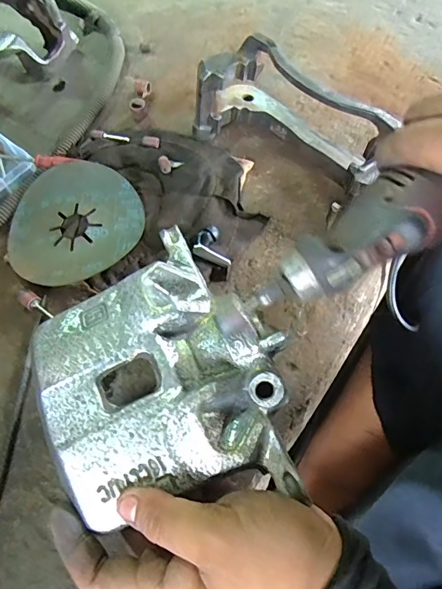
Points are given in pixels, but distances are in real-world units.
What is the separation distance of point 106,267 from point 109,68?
23.9cm

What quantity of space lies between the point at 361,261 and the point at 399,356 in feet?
0.735

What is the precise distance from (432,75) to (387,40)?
64mm

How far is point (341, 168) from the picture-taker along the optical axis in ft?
1.167

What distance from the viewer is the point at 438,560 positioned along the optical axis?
0.886 ft

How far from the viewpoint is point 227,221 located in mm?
348

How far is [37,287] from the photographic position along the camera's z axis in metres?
0.326

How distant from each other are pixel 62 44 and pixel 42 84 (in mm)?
44

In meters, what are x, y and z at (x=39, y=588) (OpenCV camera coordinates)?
(-0.104, 0.169, 0.249)

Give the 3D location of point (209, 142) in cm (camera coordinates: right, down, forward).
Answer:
(-1.0, -13.7, 39.3)

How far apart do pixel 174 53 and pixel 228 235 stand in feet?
0.777

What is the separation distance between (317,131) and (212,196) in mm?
126

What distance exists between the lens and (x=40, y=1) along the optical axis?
0.397 metres

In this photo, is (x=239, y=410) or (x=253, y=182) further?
(x=253, y=182)

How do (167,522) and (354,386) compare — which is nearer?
(167,522)

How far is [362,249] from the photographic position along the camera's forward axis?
0.204 meters

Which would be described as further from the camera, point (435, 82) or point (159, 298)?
point (435, 82)

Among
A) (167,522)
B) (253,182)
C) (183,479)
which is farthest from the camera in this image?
(253,182)

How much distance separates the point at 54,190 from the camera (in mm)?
360

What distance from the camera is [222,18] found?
1.546 ft

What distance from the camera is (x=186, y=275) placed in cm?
25.8

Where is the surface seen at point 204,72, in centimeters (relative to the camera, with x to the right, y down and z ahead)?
(-1.3, -17.6, 34.5)

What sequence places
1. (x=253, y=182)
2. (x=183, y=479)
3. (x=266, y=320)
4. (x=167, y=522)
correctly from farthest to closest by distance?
(x=253, y=182) > (x=266, y=320) > (x=183, y=479) > (x=167, y=522)
